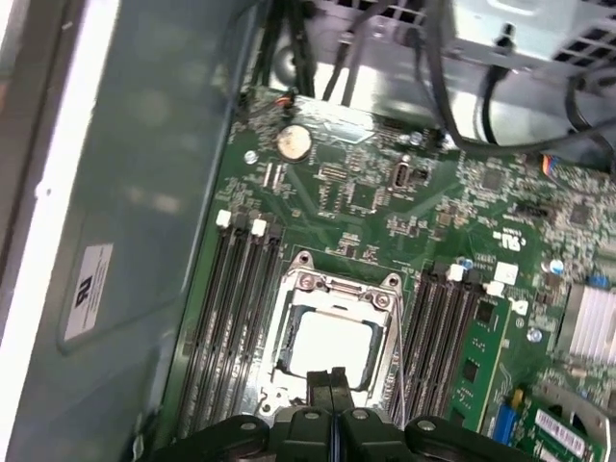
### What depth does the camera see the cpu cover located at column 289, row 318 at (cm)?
22.9

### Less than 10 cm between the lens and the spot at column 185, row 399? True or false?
false

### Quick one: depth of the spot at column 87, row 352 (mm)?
130

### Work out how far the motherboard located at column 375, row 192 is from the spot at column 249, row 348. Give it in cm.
12.1

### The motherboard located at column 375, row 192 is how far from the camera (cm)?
23.3

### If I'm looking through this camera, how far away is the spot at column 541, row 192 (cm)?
23.3

